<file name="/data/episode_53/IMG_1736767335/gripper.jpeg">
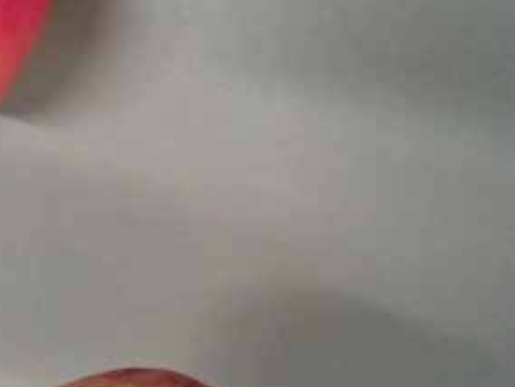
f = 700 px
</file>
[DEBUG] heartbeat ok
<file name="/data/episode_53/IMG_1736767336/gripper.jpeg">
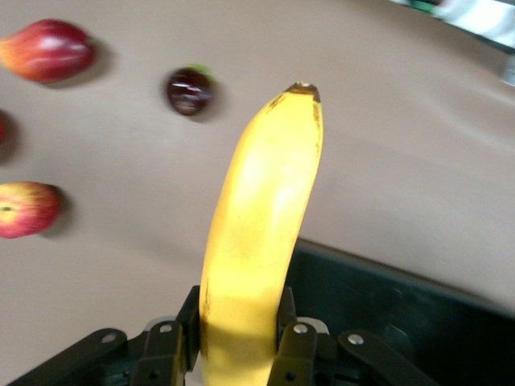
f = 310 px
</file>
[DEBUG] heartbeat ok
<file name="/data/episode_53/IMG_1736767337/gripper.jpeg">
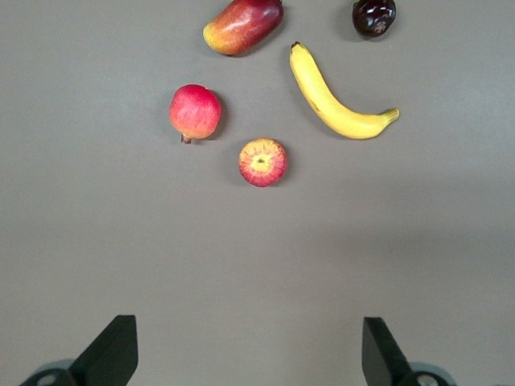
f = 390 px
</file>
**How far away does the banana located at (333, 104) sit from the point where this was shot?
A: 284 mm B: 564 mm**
B

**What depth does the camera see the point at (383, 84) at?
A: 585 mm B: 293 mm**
A

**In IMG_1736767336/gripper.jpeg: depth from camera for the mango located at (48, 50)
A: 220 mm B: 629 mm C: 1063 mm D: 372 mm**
D

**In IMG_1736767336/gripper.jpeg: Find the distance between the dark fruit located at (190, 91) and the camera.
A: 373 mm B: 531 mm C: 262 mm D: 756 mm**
A

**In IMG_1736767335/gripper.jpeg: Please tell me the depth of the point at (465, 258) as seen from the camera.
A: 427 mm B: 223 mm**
B

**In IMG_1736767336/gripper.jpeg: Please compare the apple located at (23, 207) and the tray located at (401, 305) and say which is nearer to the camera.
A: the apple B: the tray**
A

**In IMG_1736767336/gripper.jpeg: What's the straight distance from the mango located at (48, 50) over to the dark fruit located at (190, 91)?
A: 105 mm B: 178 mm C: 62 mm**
B

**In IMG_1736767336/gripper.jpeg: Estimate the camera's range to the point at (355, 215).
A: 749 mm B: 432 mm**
B

